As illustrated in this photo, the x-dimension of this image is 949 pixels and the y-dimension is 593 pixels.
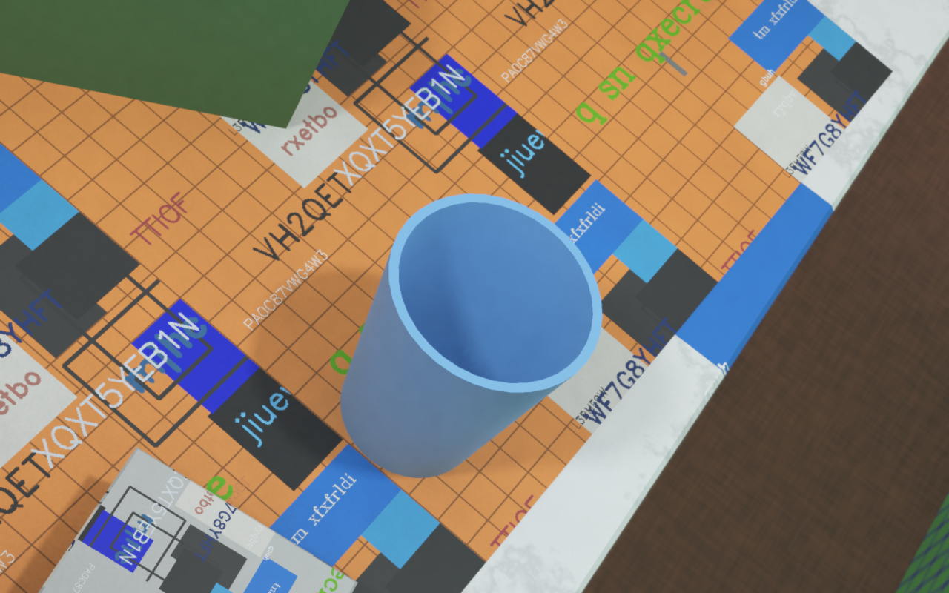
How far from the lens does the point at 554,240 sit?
62.6cm

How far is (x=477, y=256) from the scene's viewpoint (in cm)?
64.1

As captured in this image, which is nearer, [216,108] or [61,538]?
[61,538]

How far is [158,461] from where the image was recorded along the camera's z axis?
1.963 ft

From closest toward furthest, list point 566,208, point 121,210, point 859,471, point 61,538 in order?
point 61,538 < point 121,210 < point 566,208 < point 859,471

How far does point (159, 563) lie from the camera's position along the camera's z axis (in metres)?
0.583

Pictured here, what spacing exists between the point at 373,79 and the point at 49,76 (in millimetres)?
116

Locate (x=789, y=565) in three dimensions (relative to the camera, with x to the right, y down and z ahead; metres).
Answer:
(0.272, 0.233, 1.794)

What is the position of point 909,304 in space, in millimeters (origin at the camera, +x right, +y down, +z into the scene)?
(419, 7, 1996)

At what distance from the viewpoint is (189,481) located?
599 mm

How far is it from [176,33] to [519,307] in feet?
0.464

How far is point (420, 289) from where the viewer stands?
0.650 meters

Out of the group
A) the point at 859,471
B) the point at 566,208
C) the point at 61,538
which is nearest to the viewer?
the point at 61,538

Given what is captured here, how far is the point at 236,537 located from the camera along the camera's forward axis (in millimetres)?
595

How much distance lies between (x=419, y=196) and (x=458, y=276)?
74mm

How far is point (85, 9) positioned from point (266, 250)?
0.097 m

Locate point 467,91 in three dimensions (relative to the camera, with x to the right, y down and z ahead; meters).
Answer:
(-0.003, -0.074, 0.747)

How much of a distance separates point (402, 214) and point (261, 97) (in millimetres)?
63

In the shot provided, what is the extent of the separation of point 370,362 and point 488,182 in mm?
128

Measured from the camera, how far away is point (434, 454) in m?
0.639

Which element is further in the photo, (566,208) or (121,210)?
(566,208)

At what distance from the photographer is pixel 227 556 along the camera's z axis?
591mm

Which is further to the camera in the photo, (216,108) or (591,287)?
(216,108)
